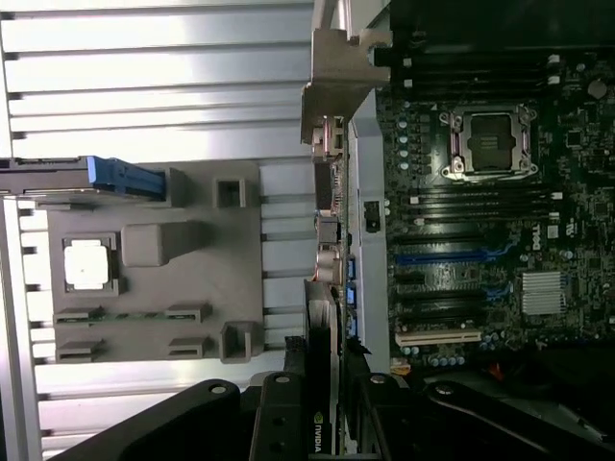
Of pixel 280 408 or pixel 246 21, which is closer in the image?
pixel 280 408

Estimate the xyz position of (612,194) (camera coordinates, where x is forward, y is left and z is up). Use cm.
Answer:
(39.7, -32.5, 4.3)

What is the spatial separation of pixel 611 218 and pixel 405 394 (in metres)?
0.43

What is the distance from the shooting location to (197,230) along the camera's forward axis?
0.39 meters

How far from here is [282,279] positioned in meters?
0.41

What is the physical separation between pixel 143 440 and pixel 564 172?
452 millimetres

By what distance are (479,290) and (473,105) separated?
0.19m

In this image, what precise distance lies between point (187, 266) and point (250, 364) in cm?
12.7

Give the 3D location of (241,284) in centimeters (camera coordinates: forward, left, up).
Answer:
(40.4, 6.9, -5.3)

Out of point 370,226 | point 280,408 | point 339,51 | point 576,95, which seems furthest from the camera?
point 576,95

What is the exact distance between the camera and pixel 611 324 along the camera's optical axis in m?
0.40

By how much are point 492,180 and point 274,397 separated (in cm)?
36.9

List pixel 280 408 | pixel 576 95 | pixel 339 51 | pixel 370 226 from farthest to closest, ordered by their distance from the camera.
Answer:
pixel 576 95, pixel 370 226, pixel 339 51, pixel 280 408

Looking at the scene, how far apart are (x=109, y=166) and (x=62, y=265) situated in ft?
0.67

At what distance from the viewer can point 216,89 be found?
1.298 ft

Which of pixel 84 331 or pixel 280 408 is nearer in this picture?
pixel 280 408

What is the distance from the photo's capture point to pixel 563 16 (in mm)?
316

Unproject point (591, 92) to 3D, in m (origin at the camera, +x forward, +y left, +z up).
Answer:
(0.384, -0.292, 0.146)

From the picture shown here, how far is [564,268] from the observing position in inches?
15.73

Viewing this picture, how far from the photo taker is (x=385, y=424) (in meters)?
0.08

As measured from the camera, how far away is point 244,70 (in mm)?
395

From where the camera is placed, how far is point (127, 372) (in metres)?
0.41

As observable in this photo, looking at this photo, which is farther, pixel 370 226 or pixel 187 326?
pixel 187 326
